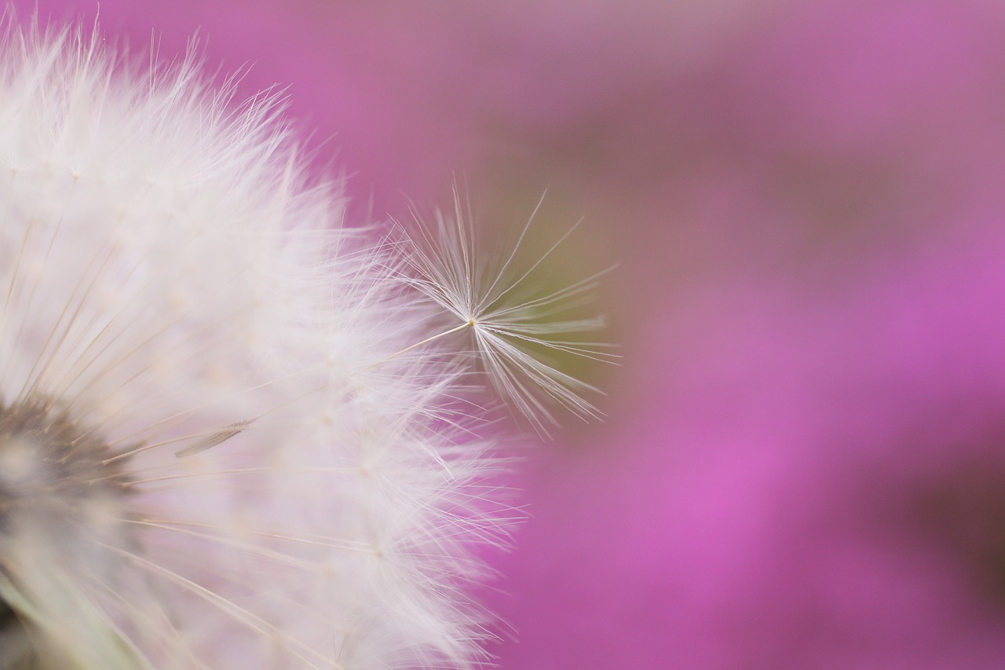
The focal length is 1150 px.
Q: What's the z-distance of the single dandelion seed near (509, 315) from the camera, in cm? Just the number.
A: 4.7
